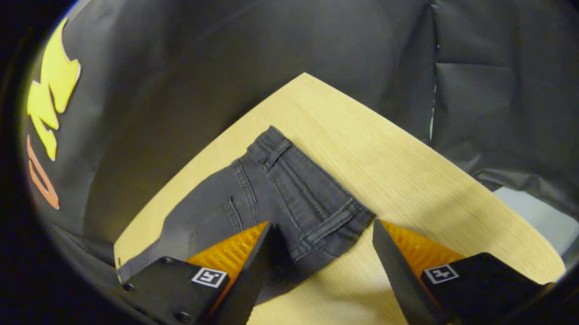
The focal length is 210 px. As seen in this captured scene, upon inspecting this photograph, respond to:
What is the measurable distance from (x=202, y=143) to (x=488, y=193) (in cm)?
47.1

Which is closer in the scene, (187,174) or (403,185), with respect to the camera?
(403,185)

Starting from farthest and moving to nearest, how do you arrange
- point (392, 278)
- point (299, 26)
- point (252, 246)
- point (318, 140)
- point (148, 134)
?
point (148, 134), point (299, 26), point (318, 140), point (252, 246), point (392, 278)

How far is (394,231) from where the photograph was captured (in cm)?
11.4

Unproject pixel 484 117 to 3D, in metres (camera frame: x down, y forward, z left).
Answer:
(-0.143, 0.400, -0.606)

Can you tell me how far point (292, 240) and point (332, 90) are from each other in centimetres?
24.8

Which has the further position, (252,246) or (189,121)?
(189,121)

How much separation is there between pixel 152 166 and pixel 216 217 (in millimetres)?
304

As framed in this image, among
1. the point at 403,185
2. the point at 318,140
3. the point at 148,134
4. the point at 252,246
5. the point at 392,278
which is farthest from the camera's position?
the point at 148,134

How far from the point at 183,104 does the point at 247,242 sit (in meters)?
0.331

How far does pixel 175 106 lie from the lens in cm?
33.4

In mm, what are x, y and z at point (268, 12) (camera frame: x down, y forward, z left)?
(-292, 262, 51)

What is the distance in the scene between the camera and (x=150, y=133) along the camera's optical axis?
34.8cm

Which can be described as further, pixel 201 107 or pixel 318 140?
pixel 201 107

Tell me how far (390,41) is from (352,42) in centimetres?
9.3

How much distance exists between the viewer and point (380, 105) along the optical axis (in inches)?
17.00

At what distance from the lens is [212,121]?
39.0cm

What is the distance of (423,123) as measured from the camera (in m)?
0.574

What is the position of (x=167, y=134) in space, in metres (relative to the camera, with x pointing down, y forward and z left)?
(-0.058, 0.367, 0.258)

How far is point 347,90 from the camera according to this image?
405 millimetres

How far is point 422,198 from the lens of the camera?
13.2 centimetres

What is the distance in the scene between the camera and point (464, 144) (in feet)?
1.793

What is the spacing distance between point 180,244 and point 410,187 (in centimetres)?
28.1
